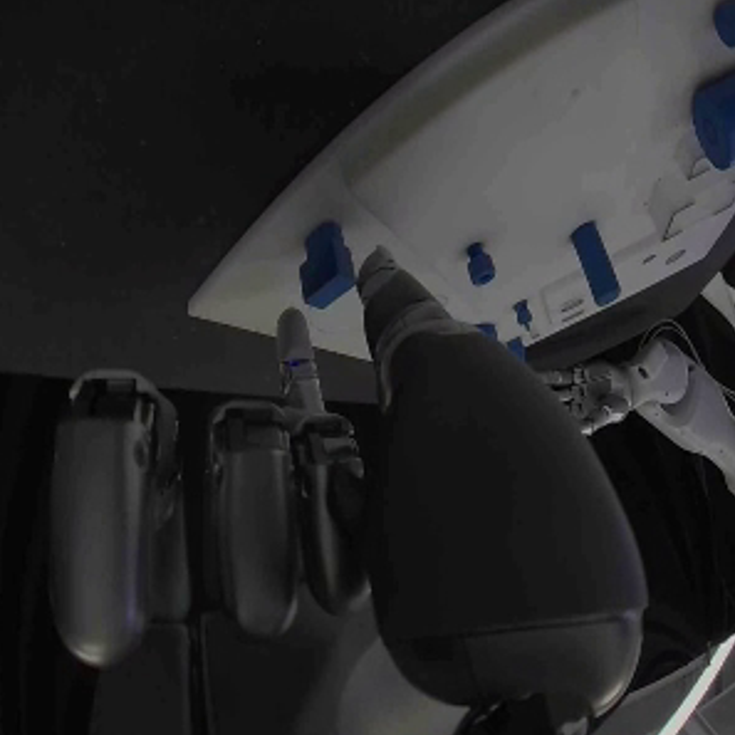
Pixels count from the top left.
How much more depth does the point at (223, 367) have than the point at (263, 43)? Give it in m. 0.172 m more distance.
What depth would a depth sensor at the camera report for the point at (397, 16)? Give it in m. It's about 0.078 m away.
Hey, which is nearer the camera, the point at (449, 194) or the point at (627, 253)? The point at (449, 194) is the nearer one.
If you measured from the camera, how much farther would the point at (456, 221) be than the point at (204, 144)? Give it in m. It's 0.038 m farther away.
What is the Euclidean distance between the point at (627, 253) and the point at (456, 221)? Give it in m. They're about 0.204 m apart.
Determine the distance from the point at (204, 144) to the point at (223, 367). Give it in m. Approximately 0.173 m.
